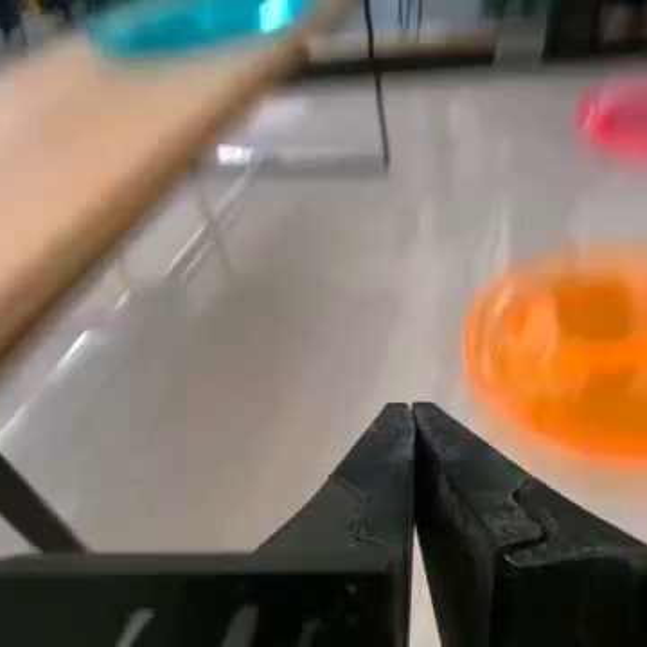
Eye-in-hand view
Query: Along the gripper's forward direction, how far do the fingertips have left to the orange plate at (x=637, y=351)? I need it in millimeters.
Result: About 181 millimeters.
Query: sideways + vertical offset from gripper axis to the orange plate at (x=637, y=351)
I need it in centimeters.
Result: It's 13.0 centimeters right and 5.7 centimeters down in the gripper's frame.
